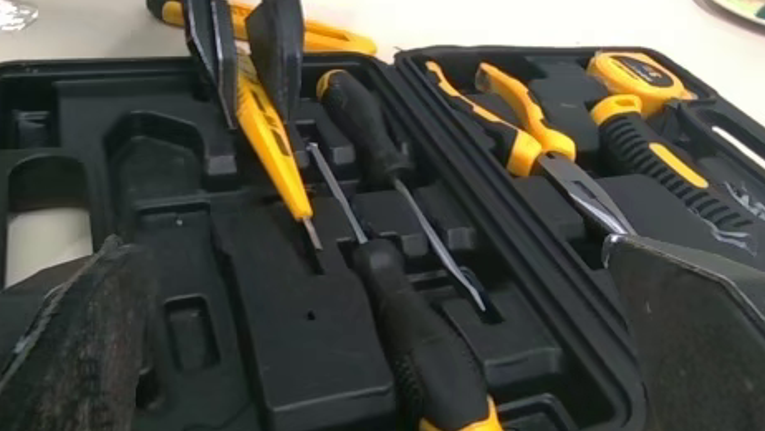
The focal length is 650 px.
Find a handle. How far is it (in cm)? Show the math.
Position in the image: (439, 378)
Edge pixels: (392, 363), (459, 338)
Size in pixels = √((459 - 392)² + (363 - 338)²) = 72 px
Actual size ≈ 2.2 cm
Distance = focal length · actual size / size in pixels = 650 · 2.2 / 72 = 19.9 cm
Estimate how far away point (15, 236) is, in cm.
24.0
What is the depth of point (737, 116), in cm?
35.6
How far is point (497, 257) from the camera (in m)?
0.240
